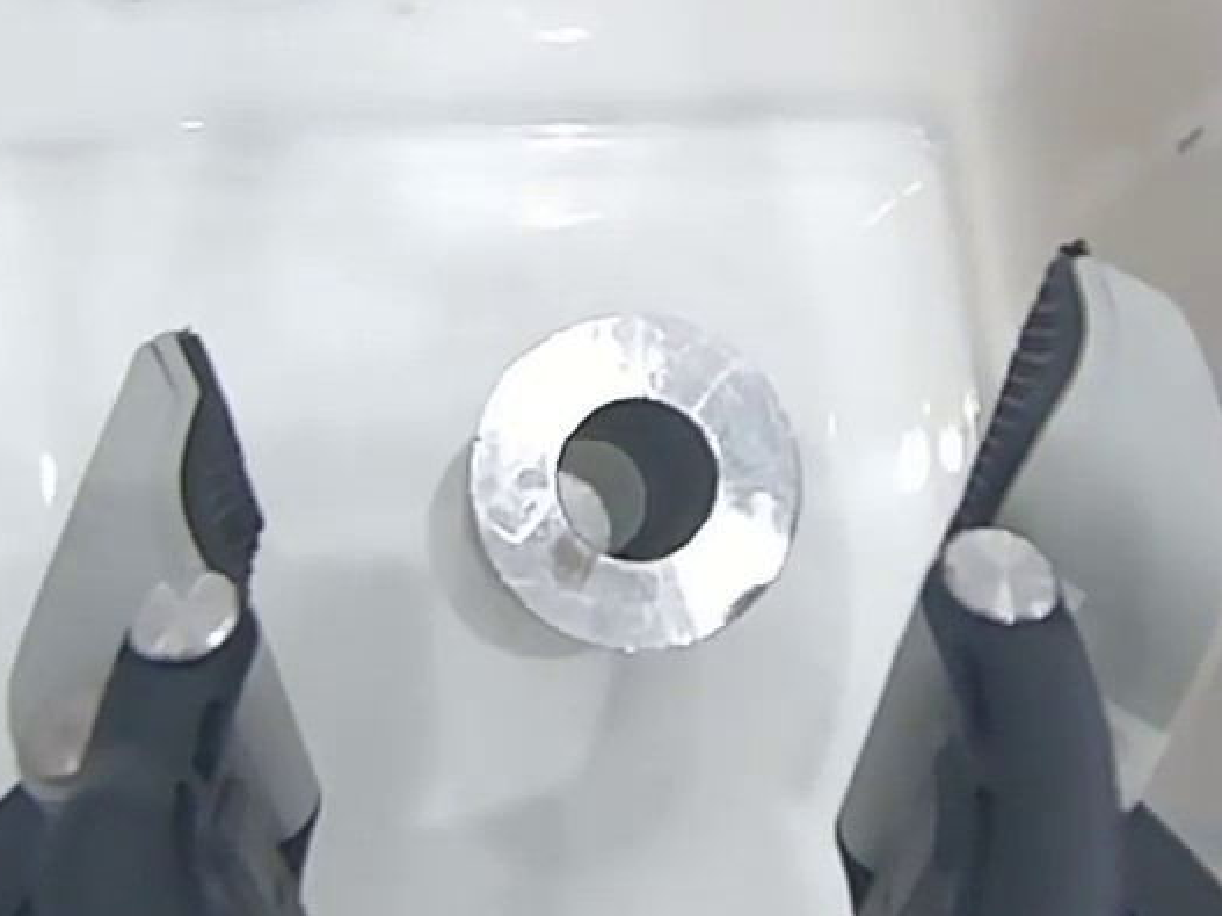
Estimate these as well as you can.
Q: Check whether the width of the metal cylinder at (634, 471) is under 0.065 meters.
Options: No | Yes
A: Yes
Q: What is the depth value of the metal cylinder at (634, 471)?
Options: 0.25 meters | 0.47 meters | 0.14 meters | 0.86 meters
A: 0.14 meters
